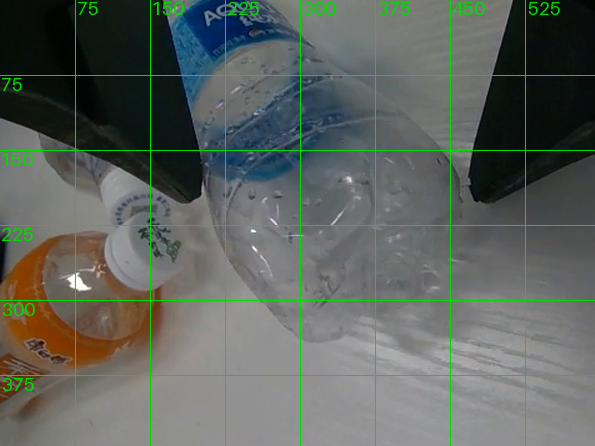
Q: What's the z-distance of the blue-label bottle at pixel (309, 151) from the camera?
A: ~13.6 cm
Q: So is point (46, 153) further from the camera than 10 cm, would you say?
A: Yes
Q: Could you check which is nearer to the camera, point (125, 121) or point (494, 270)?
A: Point (125, 121)
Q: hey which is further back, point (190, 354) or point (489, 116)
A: Point (190, 354)
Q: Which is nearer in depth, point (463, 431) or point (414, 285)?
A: Point (463, 431)
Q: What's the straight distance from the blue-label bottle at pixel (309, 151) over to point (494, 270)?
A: ~6.3 cm
